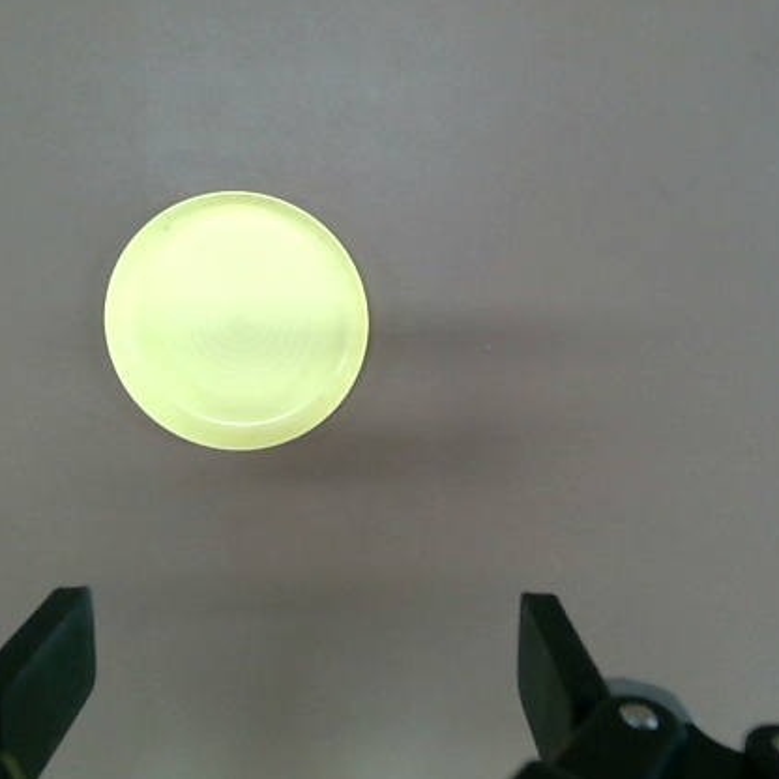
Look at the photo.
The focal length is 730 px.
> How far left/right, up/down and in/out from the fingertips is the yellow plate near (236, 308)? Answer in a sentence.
Measured from the fingertips in the gripper frame, the yellow plate near (236, 308) lies 7.6 cm left, 4.3 cm up and 37.2 cm forward.
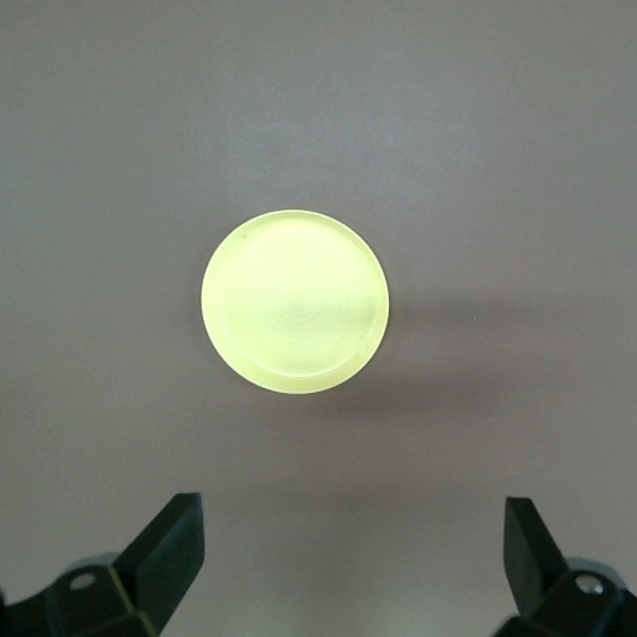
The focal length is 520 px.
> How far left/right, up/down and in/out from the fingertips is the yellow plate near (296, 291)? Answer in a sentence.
Measured from the fingertips in the gripper frame, the yellow plate near (296, 291) lies 8.3 cm left, 4.7 cm up and 37.1 cm forward.
